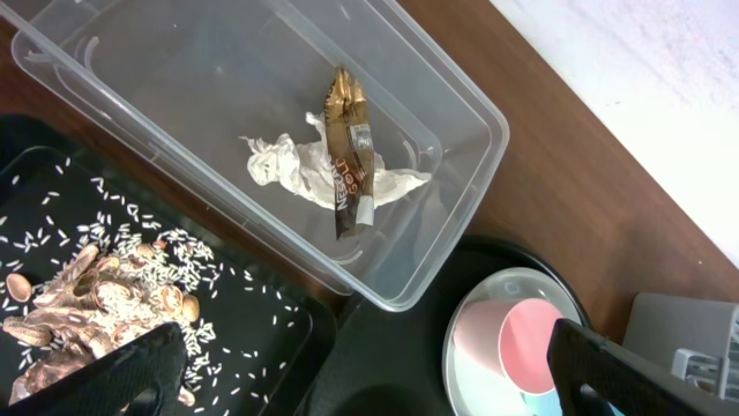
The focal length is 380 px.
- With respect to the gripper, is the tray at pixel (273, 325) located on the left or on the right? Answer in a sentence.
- I'd say left.
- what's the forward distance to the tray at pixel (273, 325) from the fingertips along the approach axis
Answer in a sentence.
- It's 166 mm.
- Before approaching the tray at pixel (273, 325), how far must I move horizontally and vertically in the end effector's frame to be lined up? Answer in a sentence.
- Move the gripper 81 mm left and 152 mm down.
